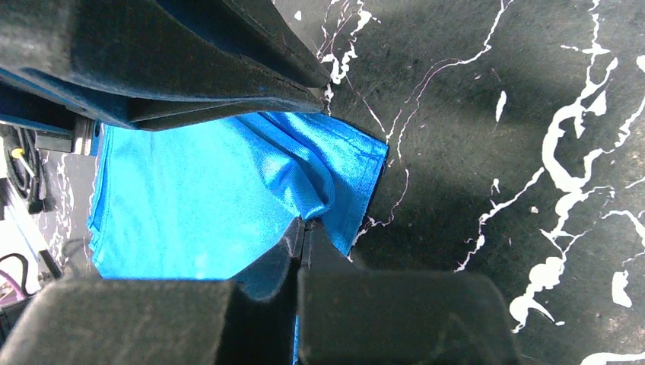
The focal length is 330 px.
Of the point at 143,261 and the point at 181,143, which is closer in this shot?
the point at 181,143

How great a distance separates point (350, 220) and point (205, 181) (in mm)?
112

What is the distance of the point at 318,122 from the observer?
6.21 inches

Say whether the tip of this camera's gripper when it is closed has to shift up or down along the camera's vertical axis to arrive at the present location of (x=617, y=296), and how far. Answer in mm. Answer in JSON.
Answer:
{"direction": "down", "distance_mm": 18}

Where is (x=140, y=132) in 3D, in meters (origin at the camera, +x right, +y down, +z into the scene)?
(-0.147, -0.043, 0.263)

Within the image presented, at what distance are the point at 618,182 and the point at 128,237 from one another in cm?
34.6

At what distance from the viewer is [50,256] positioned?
48.5cm

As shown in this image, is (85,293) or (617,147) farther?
(617,147)

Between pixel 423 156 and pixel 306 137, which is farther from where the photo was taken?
pixel 306 137

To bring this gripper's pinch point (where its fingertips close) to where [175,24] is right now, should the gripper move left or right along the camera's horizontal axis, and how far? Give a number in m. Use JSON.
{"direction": "left", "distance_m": 0.025}

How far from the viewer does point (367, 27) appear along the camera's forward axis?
139 millimetres

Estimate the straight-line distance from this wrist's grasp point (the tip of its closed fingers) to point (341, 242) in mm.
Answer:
23

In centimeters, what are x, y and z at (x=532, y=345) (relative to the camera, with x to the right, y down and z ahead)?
(7.7, 5.9, 12.0)

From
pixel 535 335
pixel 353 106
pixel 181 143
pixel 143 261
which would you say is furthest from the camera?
pixel 143 261

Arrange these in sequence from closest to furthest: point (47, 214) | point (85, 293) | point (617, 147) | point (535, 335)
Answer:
point (85, 293) → point (617, 147) → point (535, 335) → point (47, 214)

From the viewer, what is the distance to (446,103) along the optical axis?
12.5 centimetres

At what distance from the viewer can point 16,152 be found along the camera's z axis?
43.6 centimetres

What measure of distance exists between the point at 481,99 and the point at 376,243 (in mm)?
75

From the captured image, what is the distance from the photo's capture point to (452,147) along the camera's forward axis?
0.126 m

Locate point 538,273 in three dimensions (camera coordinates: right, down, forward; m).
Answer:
(0.076, 0.031, 0.115)

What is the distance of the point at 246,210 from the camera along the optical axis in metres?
0.198

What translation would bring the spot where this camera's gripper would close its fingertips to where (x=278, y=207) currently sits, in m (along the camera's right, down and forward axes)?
(-0.016, -0.006, 0.031)

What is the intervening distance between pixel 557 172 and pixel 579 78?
30mm

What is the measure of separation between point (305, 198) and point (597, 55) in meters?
0.115

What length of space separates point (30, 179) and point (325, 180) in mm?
505

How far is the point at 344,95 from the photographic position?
0.151 metres

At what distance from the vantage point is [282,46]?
0.116 meters
